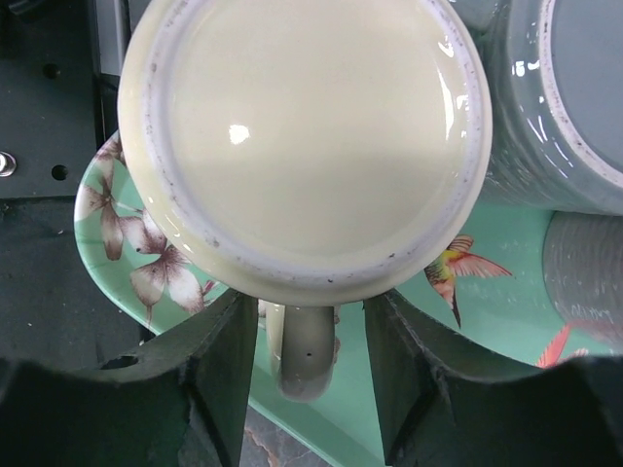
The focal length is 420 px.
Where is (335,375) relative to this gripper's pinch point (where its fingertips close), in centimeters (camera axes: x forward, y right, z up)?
(5.1, 1.2, -5.0)

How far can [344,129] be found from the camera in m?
0.105

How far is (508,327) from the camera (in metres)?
0.218

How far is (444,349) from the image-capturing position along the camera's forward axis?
8.0cm

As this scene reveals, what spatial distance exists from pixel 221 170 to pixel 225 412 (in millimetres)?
57

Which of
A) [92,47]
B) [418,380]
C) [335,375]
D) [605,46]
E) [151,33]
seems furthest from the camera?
[335,375]

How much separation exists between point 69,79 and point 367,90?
129 millimetres

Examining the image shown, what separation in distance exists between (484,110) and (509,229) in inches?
4.74

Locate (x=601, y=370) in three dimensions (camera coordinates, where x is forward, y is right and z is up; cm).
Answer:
(3.3, 2.3, -1.1)

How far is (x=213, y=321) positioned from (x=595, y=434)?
7.9cm

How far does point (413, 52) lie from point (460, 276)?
0.438 ft

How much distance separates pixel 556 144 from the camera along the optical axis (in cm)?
12.3

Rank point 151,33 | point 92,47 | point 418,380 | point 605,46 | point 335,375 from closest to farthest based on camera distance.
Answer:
point 418,380 < point 151,33 < point 605,46 < point 92,47 < point 335,375

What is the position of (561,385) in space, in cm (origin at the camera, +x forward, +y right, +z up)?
(3.8, 2.3, -1.4)

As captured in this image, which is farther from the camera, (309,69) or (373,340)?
(373,340)

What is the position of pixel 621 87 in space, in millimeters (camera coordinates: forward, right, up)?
(127, 95, 45)

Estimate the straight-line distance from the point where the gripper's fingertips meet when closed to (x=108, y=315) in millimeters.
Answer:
93

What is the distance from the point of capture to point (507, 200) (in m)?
0.178

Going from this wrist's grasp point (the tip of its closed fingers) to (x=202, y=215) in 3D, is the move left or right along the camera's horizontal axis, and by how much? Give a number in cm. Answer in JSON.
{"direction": "left", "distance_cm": 2.5}

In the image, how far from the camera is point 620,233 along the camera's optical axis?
17.3cm

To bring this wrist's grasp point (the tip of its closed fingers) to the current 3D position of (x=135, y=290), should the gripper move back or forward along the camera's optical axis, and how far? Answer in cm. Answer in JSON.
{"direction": "forward", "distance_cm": 2.3}

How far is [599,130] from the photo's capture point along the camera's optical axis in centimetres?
12.6

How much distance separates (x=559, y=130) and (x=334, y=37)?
0.235 feet

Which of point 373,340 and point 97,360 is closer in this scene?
point 373,340

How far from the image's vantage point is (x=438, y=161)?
4.36 inches

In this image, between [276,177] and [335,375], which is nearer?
[276,177]

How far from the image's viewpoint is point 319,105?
0.341 ft
